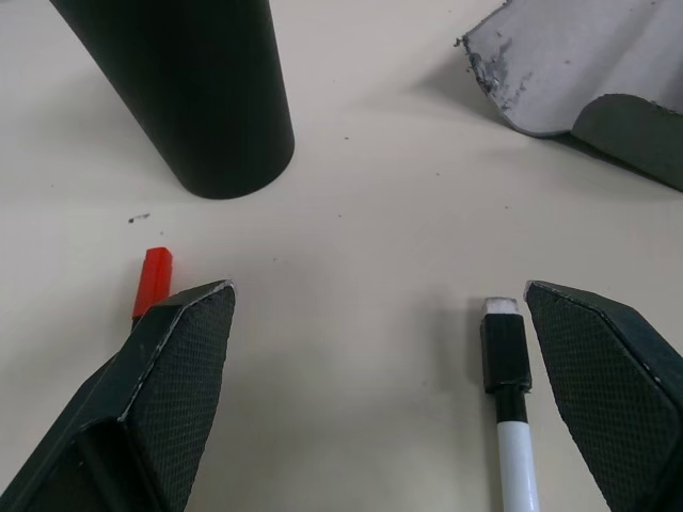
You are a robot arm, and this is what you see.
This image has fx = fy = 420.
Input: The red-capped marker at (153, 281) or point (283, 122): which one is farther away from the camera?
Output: point (283, 122)
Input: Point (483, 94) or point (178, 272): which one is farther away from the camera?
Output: point (483, 94)
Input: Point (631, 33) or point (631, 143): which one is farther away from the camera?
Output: point (631, 33)
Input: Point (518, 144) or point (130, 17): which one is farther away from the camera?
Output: point (518, 144)
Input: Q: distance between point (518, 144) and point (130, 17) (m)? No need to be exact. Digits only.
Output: 0.16
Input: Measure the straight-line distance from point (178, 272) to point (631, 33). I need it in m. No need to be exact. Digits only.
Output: 0.27
